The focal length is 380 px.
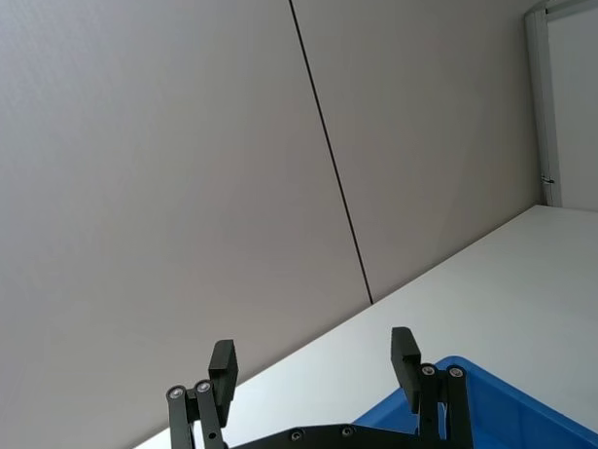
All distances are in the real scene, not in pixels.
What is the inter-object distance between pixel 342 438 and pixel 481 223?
2.224 ft

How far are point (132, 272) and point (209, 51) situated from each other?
0.27 meters

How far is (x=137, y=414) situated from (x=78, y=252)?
8.44 inches

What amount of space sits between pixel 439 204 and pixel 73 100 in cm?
55.2

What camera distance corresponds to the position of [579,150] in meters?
0.66

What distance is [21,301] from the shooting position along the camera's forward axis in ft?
1.30

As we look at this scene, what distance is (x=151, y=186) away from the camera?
44.0 centimetres

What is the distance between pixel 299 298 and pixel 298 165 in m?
0.19

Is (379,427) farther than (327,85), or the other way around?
(327,85)

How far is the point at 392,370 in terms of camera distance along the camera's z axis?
467mm

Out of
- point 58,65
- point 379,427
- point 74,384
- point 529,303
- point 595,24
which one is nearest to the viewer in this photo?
point 379,427

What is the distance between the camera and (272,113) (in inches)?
19.46

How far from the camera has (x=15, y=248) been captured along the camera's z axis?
388 millimetres

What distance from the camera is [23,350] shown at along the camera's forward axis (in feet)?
1.33

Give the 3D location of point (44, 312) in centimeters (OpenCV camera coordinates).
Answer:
(-27.2, 9.3, 40.9)

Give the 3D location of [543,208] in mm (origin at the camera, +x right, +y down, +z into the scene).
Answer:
(479, -31, 743)

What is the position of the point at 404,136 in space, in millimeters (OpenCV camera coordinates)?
(167, -138, 598)

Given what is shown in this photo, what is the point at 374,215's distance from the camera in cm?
59.7

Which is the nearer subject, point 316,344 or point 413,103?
point 316,344

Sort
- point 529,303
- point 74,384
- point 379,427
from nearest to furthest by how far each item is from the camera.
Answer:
point 379,427, point 74,384, point 529,303

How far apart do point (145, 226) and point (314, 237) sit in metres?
0.23

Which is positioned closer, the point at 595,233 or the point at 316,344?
the point at 316,344

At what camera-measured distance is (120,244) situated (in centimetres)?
43.4
